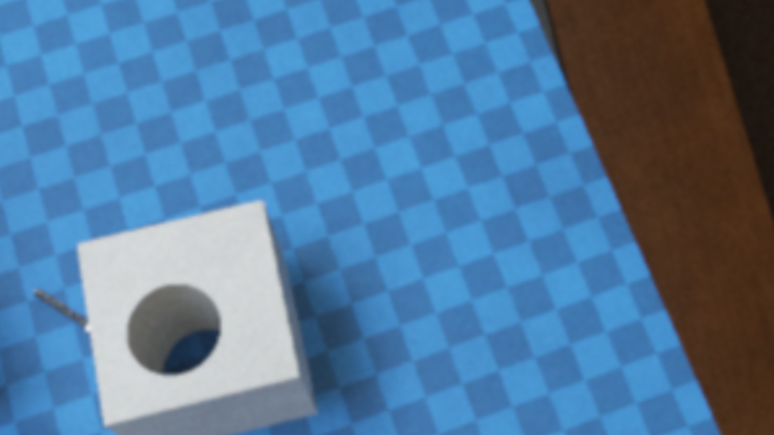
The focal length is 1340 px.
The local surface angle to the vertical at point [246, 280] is 90°.
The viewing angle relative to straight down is 20°.
